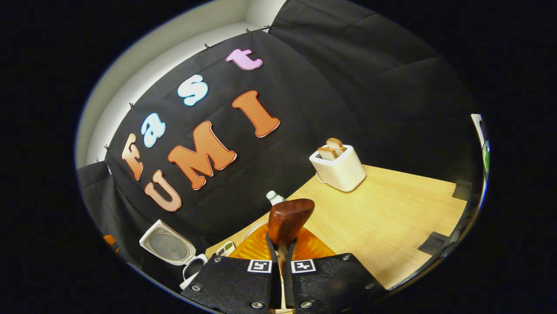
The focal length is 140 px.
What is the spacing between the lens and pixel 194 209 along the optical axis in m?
0.774

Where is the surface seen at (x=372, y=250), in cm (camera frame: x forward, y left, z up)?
(22.0, -23.0, -25.8)

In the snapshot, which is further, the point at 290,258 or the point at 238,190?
the point at 238,190

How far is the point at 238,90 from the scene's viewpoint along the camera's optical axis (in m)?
0.735

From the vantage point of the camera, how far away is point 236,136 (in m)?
0.769

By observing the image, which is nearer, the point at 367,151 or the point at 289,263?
the point at 289,263

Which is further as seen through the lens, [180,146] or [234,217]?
[234,217]

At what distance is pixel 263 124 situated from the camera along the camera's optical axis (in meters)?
0.782

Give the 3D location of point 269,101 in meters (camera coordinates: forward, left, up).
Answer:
(0.774, 0.069, 0.397)

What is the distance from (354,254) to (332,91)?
40.86 inches

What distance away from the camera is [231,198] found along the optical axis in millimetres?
815

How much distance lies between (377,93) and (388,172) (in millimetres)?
553

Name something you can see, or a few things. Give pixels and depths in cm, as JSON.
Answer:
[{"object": "white toaster", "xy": [339, 168], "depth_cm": 44.8}, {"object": "small white bottle", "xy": [274, 196], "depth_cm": 50.6}, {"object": "table", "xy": [383, 218], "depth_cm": 28.5}, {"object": "wooden spoon", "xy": [289, 218], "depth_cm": 8.8}]

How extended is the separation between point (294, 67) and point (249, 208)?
1.127m

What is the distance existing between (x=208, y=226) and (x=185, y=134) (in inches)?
28.66

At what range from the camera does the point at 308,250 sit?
85 millimetres

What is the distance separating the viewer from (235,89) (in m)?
0.731

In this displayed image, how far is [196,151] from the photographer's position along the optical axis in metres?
0.725
